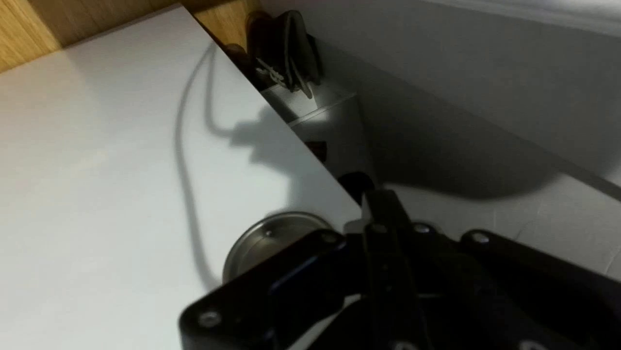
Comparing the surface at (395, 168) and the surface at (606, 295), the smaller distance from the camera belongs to the surface at (606, 295).
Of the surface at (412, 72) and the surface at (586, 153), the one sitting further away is the surface at (412, 72).
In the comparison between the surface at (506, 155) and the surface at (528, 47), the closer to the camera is the surface at (528, 47).
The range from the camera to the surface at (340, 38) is 0.61 m.
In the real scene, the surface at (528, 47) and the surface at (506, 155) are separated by 0.13 m, point to point.
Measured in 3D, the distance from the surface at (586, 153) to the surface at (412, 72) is 0.23 m.
